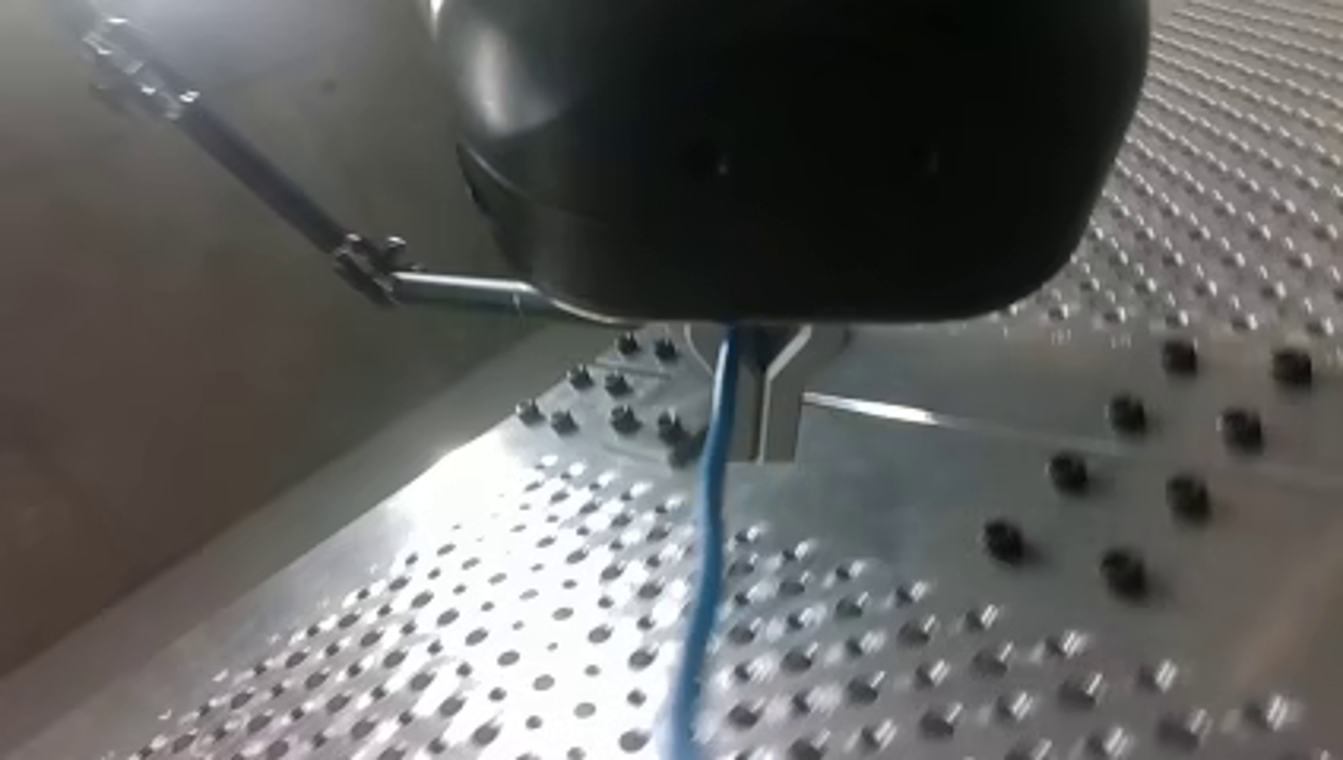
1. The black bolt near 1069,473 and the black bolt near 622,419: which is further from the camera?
the black bolt near 622,419
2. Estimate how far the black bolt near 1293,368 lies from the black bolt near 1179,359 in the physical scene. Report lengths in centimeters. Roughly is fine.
~3 centimetres
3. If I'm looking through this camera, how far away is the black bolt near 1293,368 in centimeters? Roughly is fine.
~25 centimetres
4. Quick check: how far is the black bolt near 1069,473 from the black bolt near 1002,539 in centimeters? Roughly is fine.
~3 centimetres
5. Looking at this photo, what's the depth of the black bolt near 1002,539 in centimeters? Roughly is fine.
~23 centimetres
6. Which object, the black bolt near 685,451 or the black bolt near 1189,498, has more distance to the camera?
the black bolt near 685,451
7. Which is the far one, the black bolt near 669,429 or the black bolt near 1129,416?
the black bolt near 669,429
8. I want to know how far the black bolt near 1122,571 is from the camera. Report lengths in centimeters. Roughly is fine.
~21 centimetres
